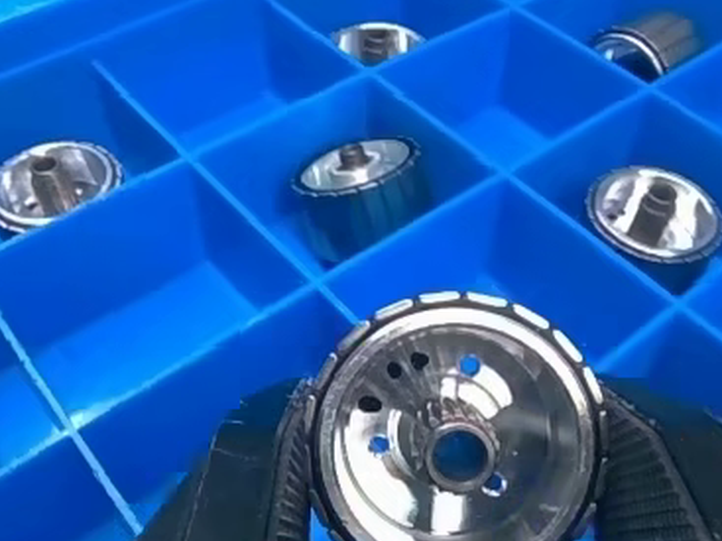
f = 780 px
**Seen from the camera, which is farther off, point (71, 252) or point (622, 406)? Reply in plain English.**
Of the two, point (71, 252) and point (622, 406), the farther is point (71, 252).

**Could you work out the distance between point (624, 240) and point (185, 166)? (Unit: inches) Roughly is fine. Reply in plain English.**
Point (185, 166) lies at a distance from point (624, 240) of about 4 inches.

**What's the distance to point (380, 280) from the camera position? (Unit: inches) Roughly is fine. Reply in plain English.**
The camera depth at point (380, 280) is 7 inches.

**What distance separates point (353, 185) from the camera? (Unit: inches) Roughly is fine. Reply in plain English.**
The camera sees point (353, 185) at a depth of 7 inches.

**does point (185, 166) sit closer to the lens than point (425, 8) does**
Yes.

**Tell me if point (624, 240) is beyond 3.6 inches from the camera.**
Yes.

